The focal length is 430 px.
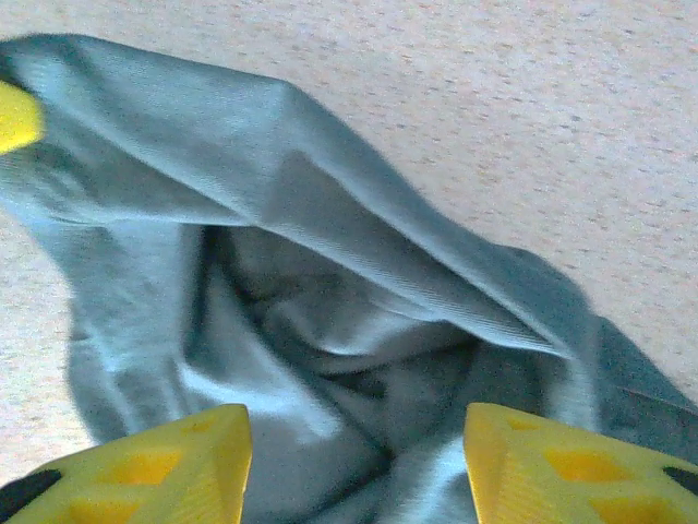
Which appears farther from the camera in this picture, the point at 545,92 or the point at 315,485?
the point at 545,92

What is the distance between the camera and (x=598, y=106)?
268 millimetres

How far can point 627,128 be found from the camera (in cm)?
26.3

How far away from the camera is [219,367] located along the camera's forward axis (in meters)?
0.19

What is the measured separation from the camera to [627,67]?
0.27m

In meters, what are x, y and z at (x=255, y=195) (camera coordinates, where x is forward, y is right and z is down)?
(0.157, -0.035, -0.026)

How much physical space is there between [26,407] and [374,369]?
0.817ft

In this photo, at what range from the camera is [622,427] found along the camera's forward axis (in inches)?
8.86

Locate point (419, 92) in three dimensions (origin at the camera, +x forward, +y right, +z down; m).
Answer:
(0.283, 0.046, -0.116)

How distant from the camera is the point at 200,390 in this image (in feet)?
0.62

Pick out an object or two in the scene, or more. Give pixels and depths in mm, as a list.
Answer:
- t-shirt [360,328]: 173 mm

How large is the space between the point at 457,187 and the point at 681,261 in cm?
13.6

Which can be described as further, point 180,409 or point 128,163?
point 180,409

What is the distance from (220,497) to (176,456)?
12 mm

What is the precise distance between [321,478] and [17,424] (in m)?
0.23

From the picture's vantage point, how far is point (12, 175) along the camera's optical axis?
16.7 cm

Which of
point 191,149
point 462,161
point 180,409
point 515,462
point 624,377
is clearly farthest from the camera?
point 462,161

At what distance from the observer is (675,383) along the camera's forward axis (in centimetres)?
23.5
